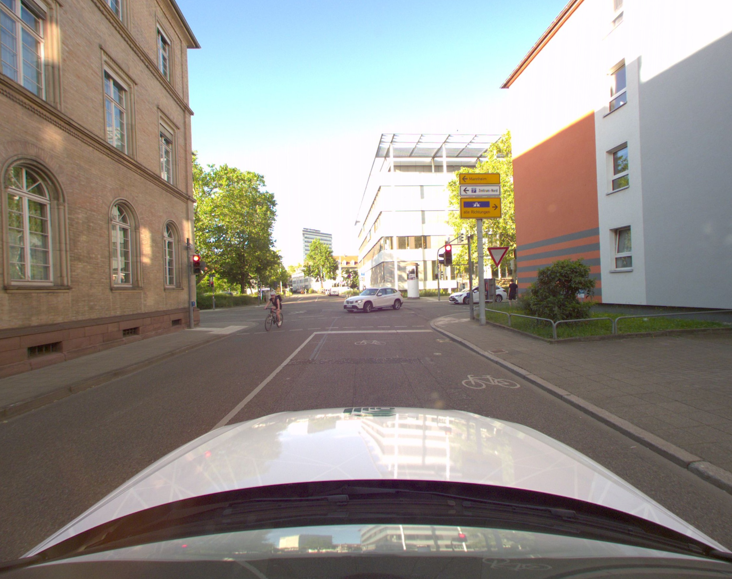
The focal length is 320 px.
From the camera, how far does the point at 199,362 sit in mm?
7570

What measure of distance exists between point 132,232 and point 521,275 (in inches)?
685

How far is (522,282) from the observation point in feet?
55.2

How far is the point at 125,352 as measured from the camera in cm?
857

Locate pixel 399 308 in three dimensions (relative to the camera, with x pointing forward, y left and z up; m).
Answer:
(21.29, -2.29, -1.27)

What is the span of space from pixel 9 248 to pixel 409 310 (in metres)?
16.9

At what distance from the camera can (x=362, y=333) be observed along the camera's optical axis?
10804mm

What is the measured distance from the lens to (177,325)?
13.3m

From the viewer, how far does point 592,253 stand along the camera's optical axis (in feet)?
40.0

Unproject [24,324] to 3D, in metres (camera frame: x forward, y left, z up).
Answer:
(6.72, 7.28, -0.72)

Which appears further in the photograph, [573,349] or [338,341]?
[338,341]

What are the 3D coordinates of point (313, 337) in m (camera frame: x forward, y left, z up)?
(10.33, 1.71, -1.53)

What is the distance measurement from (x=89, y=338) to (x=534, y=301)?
1238cm

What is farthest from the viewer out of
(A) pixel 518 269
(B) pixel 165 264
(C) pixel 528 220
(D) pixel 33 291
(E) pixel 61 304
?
(A) pixel 518 269

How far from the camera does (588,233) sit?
1231 cm

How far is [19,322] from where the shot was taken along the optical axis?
661 centimetres

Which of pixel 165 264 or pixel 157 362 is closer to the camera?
pixel 157 362

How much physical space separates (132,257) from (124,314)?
6.54 ft

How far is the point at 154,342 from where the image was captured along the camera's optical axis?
10.0 metres

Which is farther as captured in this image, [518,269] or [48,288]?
[518,269]

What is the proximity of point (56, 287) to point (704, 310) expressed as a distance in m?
16.7

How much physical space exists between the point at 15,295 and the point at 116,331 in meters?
3.07

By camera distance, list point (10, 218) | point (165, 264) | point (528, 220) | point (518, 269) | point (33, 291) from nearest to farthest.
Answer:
1. point (10, 218)
2. point (33, 291)
3. point (165, 264)
4. point (528, 220)
5. point (518, 269)
